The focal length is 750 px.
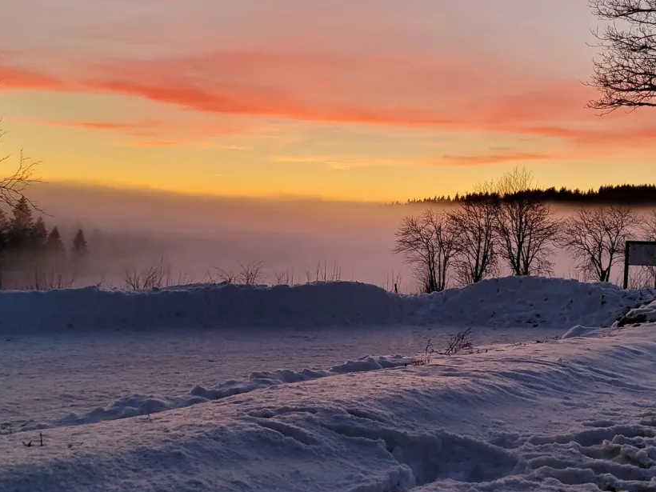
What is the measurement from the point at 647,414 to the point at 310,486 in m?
3.47

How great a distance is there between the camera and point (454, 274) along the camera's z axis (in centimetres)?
5340

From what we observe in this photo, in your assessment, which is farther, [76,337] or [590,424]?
[76,337]

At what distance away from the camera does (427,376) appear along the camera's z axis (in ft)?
23.7

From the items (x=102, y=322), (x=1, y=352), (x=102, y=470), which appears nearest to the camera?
(x=102, y=470)

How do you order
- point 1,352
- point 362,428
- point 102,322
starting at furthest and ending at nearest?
point 102,322, point 1,352, point 362,428

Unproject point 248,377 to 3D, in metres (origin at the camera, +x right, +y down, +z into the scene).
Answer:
(-1.03, 1.73, 9.90)

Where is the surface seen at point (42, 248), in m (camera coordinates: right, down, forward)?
(-29.37, 0.27, 79.00)

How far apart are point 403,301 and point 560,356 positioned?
12339 mm

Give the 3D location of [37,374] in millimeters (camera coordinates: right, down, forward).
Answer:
(-4437, 1967, 11742)

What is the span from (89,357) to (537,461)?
10.1m

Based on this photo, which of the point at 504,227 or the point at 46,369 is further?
the point at 504,227

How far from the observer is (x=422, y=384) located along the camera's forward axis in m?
6.69

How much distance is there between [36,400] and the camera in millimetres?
9685

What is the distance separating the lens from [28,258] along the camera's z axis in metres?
72.1

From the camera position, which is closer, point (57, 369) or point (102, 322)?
point (57, 369)

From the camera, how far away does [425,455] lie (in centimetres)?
535

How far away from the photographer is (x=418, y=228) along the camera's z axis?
184ft

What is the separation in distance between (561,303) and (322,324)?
7.18 m

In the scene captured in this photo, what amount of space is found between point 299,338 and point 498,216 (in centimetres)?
3981

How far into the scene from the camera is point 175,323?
18008 mm

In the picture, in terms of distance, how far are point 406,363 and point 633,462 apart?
5.12 m

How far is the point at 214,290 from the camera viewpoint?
61.9 ft
